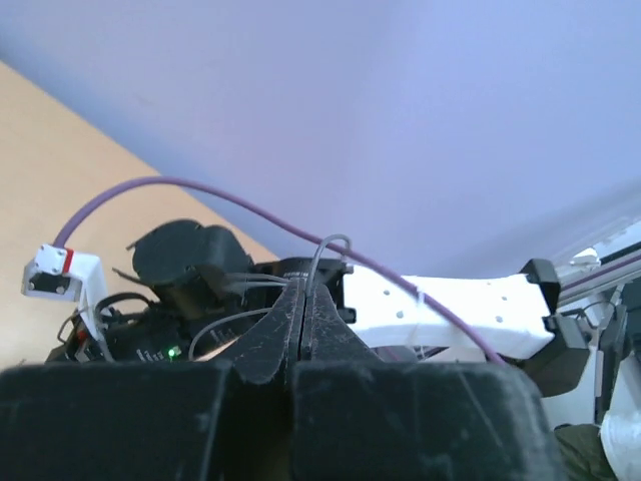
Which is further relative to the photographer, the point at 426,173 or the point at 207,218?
the point at 207,218

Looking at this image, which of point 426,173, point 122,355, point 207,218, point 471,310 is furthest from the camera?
point 207,218

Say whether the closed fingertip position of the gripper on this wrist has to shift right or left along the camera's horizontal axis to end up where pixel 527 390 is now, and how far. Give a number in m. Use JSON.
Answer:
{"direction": "right", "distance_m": 0.023}

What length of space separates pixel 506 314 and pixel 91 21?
2.160ft

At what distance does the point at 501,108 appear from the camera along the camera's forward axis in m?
0.57

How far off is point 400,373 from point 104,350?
32.6cm

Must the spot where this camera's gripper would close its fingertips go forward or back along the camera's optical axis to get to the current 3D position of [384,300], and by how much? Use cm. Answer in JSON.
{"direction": "forward", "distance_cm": 19.0}

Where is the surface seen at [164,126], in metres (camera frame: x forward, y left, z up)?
(0.654, 0.266, 0.200)

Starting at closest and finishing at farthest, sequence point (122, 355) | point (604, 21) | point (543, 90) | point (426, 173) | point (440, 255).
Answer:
point (122, 355) < point (604, 21) < point (543, 90) < point (426, 173) < point (440, 255)

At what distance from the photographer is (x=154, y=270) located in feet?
0.89

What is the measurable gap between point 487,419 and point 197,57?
25.34 inches

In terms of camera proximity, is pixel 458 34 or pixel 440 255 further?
pixel 440 255

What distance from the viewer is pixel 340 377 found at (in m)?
0.03

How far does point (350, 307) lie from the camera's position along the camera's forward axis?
32.9 centimetres

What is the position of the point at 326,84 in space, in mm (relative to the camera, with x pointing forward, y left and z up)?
(574, -4, 237)

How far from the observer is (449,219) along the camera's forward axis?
0.71 meters

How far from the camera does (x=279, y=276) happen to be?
33.4cm

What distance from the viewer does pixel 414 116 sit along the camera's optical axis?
23.24 inches

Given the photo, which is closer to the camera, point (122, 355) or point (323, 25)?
point (122, 355)

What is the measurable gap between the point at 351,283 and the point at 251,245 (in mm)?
449

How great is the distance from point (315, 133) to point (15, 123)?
0.43m

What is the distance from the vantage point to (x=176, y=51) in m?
0.57

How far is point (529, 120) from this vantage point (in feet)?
1.89

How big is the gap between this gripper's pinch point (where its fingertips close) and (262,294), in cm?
18.8

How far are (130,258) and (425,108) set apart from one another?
0.48 m

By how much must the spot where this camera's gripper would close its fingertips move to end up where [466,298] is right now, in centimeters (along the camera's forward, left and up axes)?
(20.5, -13.5, -3.1)

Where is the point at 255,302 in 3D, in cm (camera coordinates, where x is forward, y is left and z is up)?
(32.8, 5.6, -4.7)
